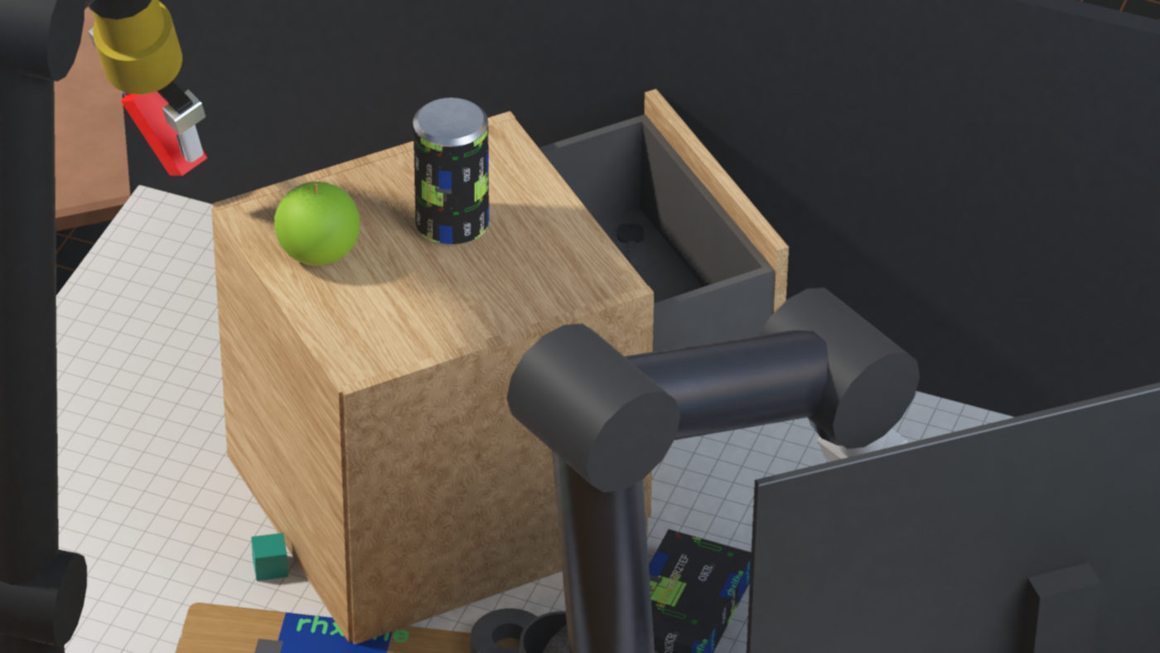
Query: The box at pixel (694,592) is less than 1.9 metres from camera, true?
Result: No
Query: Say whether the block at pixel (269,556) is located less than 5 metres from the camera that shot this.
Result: Yes
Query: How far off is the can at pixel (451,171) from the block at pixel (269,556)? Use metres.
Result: Best guess: 0.42 metres.
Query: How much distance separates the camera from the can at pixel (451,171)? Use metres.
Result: About 3.72 metres.
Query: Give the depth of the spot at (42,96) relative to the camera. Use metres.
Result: Maybe 3.39 metres.
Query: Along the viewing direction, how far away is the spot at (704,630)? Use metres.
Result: The spot at (704,630) sits about 3.80 metres away.
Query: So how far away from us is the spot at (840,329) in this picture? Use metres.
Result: Its depth is about 3.44 metres.
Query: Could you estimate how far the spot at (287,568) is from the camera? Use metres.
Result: 3.89 metres.
